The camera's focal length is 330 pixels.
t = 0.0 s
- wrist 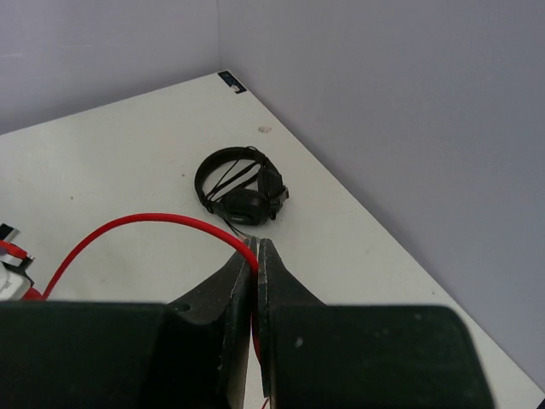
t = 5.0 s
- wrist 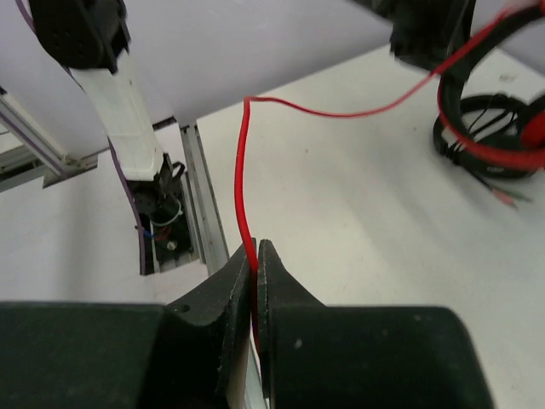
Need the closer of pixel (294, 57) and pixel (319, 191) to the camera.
Pixel (319, 191)
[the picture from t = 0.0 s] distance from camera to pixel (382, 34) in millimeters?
509 mm
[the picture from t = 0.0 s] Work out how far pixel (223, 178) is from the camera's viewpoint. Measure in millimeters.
704 mm
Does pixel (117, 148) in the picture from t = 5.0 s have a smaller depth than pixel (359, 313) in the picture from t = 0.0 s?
Nope
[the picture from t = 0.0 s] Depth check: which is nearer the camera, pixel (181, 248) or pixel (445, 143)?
Pixel (445, 143)
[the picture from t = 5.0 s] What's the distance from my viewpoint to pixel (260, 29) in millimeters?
762 mm
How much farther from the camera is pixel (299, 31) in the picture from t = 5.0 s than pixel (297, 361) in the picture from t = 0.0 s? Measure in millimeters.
759 mm
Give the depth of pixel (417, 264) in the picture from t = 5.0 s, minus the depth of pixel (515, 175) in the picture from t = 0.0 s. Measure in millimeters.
67 mm
